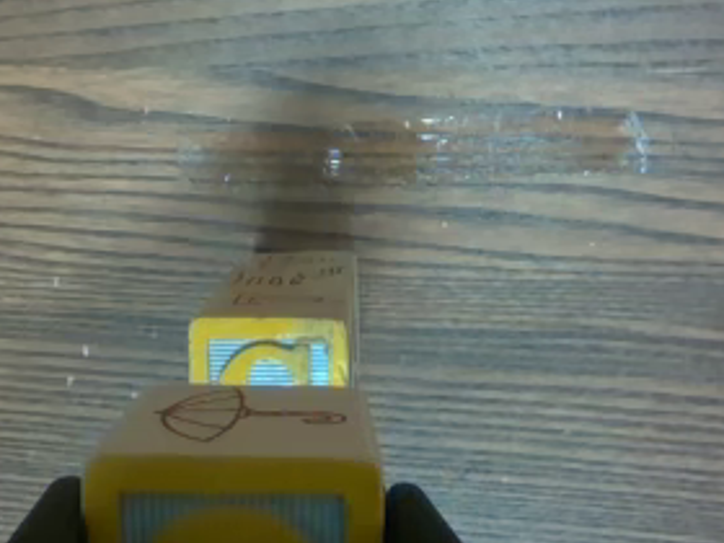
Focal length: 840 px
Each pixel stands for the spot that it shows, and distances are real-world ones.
The distance of point (3, 3) from point (127, 500) is about 19.9 centimeters.
Point (500, 448) has a depth from the camera of 25.3 centimeters.
The camera's distance to point (151, 425) comes out to 9.1 centimeters.
Point (3, 3) is at a depth of 23.2 centimeters.
